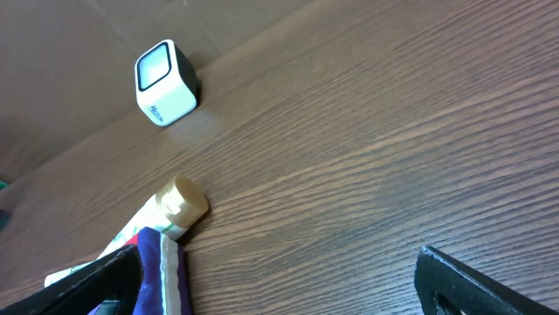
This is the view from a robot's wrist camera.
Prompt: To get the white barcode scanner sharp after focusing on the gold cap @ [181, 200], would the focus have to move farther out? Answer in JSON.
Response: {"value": "yes"}

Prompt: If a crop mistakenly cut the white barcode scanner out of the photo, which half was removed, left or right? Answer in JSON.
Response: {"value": "left"}

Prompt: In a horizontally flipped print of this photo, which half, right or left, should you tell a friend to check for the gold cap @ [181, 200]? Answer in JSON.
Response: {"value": "right"}

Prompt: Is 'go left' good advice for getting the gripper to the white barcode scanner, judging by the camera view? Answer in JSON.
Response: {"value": "yes"}

